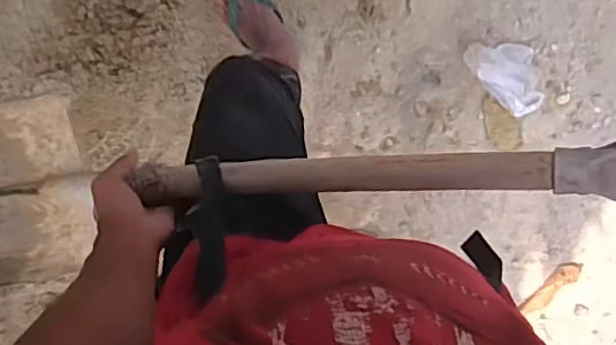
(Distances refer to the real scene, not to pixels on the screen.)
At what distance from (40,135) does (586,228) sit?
3.837 feet

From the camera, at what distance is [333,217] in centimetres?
139.3

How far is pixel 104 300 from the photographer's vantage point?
1.800 feet

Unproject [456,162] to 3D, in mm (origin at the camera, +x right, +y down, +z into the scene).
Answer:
(141, -9, 624)

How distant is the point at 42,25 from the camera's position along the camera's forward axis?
1294mm

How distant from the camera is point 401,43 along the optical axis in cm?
139.1

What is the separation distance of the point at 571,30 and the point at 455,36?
253 mm

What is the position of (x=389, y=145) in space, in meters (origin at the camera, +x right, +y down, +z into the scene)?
(0.176, -0.057, 1.417)

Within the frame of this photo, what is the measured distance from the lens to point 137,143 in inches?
51.81

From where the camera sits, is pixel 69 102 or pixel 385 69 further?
pixel 385 69

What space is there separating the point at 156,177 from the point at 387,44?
79.2 cm

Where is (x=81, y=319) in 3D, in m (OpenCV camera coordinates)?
(-0.175, 0.114, 0.518)

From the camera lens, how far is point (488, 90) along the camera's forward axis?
4.551ft

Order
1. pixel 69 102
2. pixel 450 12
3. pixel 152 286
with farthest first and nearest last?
pixel 450 12, pixel 69 102, pixel 152 286

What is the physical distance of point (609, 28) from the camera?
140.5 cm

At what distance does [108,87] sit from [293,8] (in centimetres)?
39.1

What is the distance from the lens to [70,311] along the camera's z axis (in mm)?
521

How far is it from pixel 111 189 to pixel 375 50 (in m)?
0.824

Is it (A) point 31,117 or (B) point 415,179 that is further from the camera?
(A) point 31,117

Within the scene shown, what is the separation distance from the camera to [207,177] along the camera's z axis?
2.276ft

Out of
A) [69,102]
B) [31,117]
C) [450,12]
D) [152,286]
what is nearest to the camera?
[152,286]

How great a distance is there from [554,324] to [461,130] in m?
0.500

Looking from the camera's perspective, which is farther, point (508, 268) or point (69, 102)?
point (508, 268)
